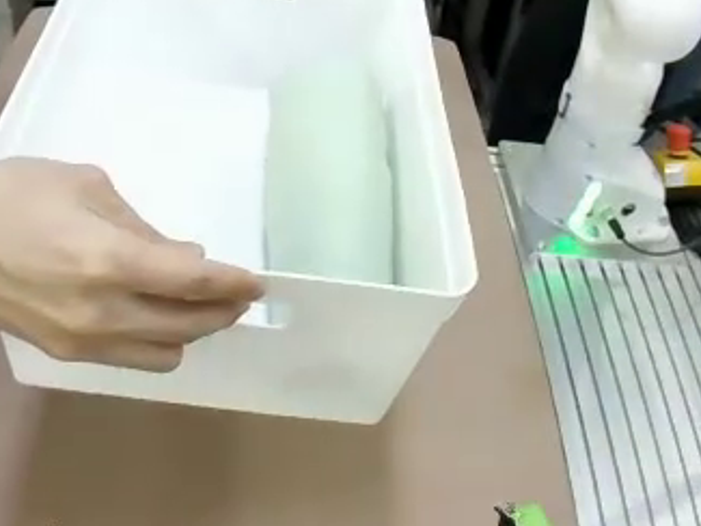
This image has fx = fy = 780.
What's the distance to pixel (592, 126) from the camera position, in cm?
95.8 cm or so.
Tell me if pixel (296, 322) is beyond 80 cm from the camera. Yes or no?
No
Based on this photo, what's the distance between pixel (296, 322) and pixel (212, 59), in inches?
My estimate is 12.7 in.
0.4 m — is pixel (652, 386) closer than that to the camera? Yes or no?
No
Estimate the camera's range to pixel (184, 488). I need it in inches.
That's 21.6 in.
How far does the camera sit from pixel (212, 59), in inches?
Somewhere near 24.8 in.
